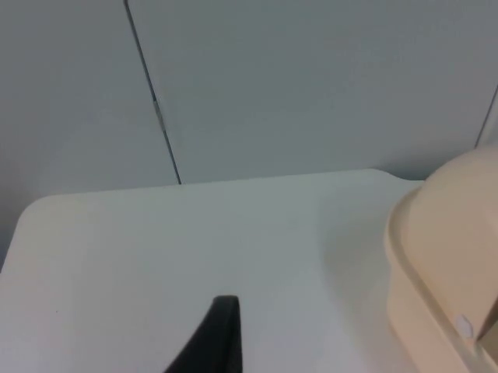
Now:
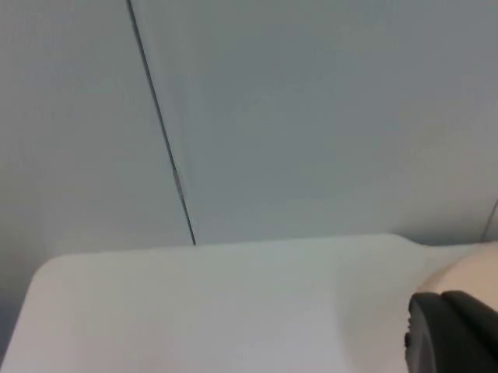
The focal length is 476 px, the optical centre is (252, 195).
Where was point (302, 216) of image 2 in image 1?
[284, 151]
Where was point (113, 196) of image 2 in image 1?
[95, 131]
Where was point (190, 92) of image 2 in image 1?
[165, 16]
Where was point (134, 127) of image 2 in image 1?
[110, 55]
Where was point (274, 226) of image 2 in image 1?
[257, 162]
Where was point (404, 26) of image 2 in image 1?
out of view
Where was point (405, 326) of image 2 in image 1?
[383, 252]
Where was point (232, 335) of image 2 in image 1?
[217, 264]
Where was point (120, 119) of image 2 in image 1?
[96, 46]
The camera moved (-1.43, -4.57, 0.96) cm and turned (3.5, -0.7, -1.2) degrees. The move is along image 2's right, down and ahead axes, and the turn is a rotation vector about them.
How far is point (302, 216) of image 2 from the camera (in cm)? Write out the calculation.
In image 1: (284, 151)
Lens distortion: small
With the camera's turn undone = (284, 151) rotated by (-3.5, 0.7, 1.2) degrees = (290, 181)
Parallax in y = 181 - 216 = -35 px
Pixels from centre = 181 - 195 = -14 px
Depth = (focal length × move down - pixels from centre × move ahead) / parallax = (476 × (-4.57) - (-14) × 0.96) / (-35) = (-2175.32 - (-13.44)) / (-35) = -2161.88 / (-35) = 61.8 cm
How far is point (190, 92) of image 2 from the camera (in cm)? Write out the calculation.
In image 1: (165, 16)
Lens distortion: small
With the camera's turn undone = (165, 16) rotated by (-3.5, 0.7, 1.2) degrees = (176, 47)
Parallax in y = 47 - 92 = -45 px
Pixels from centre = 47 - 195 = -148 px
Depth = (focal length × move down - pixels from centre × move ahead) / parallax = (476 × (-4.57) - (-148) × 0.96) / (-45) = (-2175.32 - (-142.08)) / (-45) = -2033.24 / (-45) = 45.2 cm
